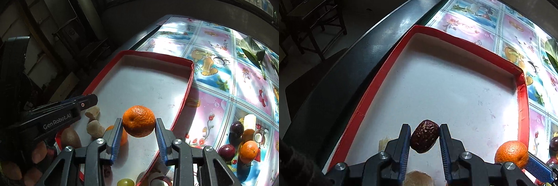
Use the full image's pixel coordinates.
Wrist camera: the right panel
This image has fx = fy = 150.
Prompt: Check the length of the dark wrinkled red date at (424, 136). In mm, please. A rough figure will do.
Response: Roughly 29 mm.

Prompt: Can you estimate how wide the dark wrinkled red date at (424, 136) actually is? In mm, please. A rough figure will do.
Response: Roughly 20 mm.

Prompt: What's the distance between the dark wrinkled red date at (424, 136) and the red-rimmed tray at (524, 101)? In mm, please. A rough figure will do.
Response: Roughly 167 mm.

